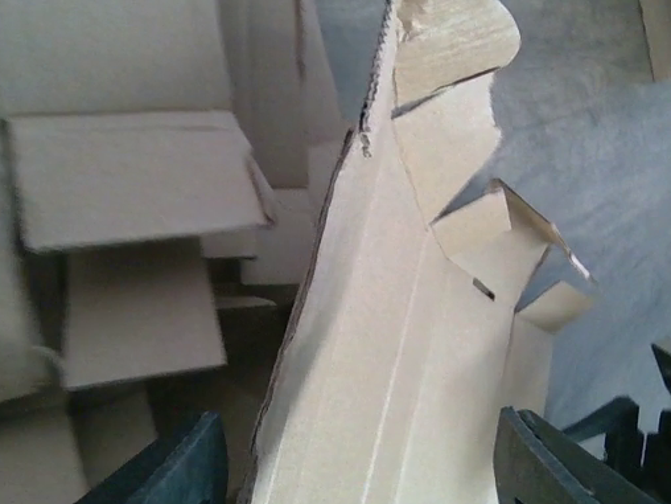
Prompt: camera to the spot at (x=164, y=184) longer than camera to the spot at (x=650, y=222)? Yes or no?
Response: No.

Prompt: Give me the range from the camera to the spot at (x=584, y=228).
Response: 42.2 centimeters.

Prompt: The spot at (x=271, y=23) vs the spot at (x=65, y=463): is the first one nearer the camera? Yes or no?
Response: No.

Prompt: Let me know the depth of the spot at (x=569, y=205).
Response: 40.5 centimeters.

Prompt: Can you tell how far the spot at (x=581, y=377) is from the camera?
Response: 41.1 centimeters.

